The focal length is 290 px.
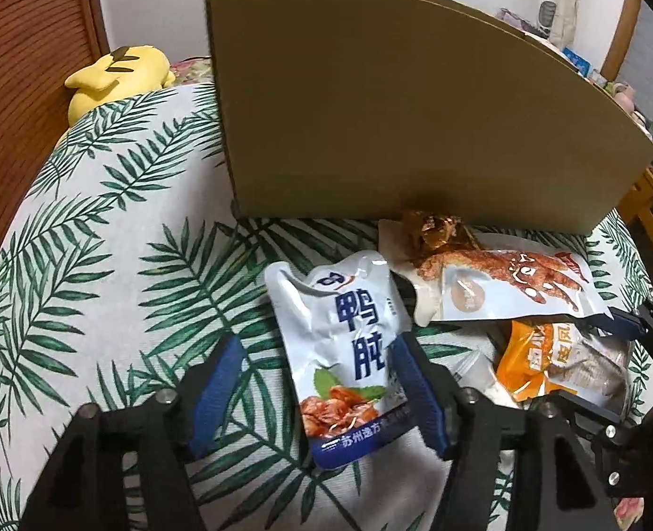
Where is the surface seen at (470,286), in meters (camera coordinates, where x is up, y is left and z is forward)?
(-0.011, -0.072, 0.132)

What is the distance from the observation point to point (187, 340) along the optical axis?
0.119m

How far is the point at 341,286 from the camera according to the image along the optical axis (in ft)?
0.395

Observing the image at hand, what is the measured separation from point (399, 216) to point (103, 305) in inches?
6.90

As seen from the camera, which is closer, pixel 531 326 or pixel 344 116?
pixel 344 116

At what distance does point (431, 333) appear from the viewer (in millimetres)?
135

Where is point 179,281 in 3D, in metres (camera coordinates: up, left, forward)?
(-0.008, 0.075, 0.135)

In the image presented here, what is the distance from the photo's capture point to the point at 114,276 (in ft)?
0.427

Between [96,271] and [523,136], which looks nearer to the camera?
[523,136]

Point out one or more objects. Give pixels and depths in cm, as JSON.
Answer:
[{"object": "blue pouch", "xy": [350, 355], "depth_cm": 10.9}]

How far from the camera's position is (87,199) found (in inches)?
6.13

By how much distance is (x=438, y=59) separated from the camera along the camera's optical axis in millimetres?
80

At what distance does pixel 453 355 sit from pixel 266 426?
0.094 meters

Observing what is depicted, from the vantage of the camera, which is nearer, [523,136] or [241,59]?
[241,59]

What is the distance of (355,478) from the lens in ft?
0.320

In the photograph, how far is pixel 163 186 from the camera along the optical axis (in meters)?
0.166

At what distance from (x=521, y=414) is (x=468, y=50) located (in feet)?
0.406

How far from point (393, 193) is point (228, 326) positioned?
0.106 m
